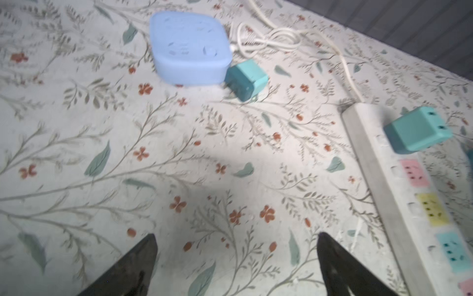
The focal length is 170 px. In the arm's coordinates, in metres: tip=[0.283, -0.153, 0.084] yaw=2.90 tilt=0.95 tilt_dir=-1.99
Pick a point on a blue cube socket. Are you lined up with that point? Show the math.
Blue cube socket: at (189, 48)
Going straight down, the gripper lands at: (216, 241)
Offset right in the picture ≈ -0.049 m
Offset up in the picture ≈ 0.195 m
Picture right, in the arm's axes = (cos(yaw), sin(yaw)) = (cos(2.90), sin(2.90)) = (-0.971, 0.239)
Picture up, in the arm's axes = (-sin(yaw), cos(yaw)) = (-0.239, -0.971)
Move = offset right × picture right + offset up × picture up = -0.049 × (-0.971, 0.239) + 0.195 × (-0.239, -0.971) = (0.001, -0.201) m
Goal = tip + move = (0.283, -0.153) + (0.001, -0.201) = (0.284, -0.354) m
Distance to move = √(0.001² + (-0.201)²) = 0.201 m
Lined up (within 0.02 m)? 0.201 ≥ 0.02, so no
